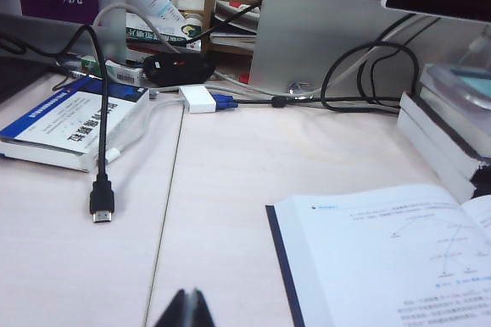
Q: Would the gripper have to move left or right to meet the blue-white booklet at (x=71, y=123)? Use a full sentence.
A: Relative to the end effector, the blue-white booklet at (x=71, y=123) falls on the left.
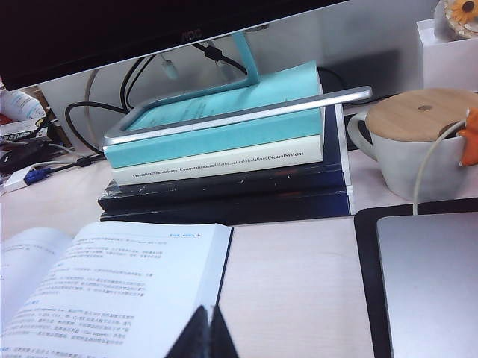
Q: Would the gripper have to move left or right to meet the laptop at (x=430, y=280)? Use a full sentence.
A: Relative to the end effector, the laptop at (x=430, y=280) falls on the right.
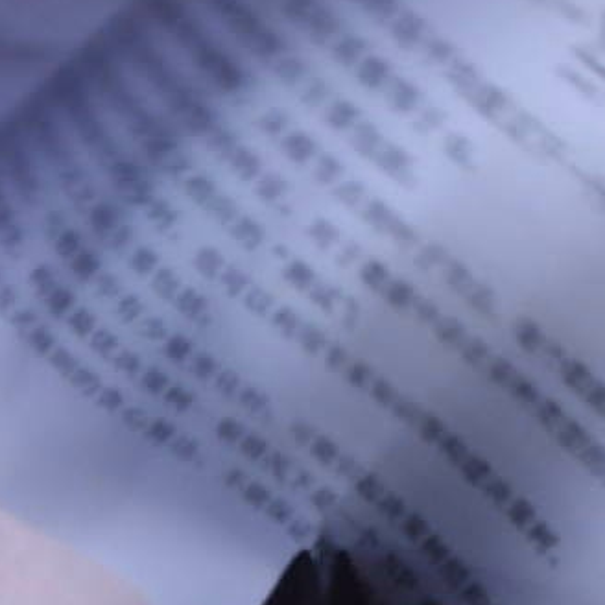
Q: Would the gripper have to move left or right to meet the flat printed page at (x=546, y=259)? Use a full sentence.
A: Relative to the end effector, the flat printed page at (x=546, y=259) falls on the right.
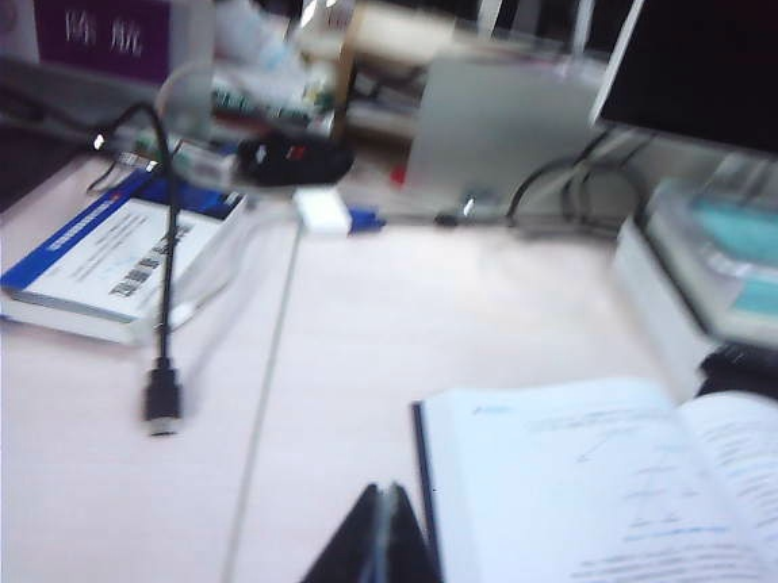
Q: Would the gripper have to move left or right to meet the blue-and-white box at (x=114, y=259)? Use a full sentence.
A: Relative to the end effector, the blue-and-white box at (x=114, y=259) falls on the left.
